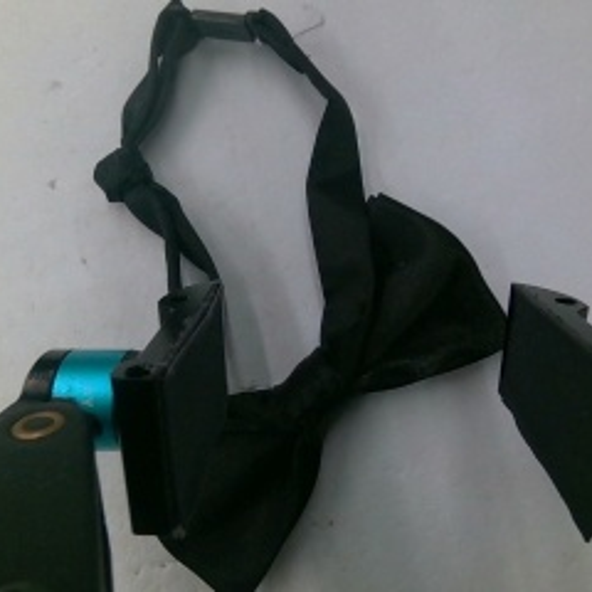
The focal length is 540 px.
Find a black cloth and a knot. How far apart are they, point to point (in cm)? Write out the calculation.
Black cloth: pixel (413, 321), depth ≈ 12.4 cm
Knot: pixel (122, 168), depth ≈ 14.4 cm
Offset across the image ≈ 8.5 cm
Depth offset = 14.4 - 12.4 = 2.0 cm
Straight-line distance = √(offset across the image² + depth offset²) = √(8.5² + 2.0²) = 8.7 cm
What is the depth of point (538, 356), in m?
0.088
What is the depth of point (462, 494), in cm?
13.0
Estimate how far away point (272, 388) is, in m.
0.130
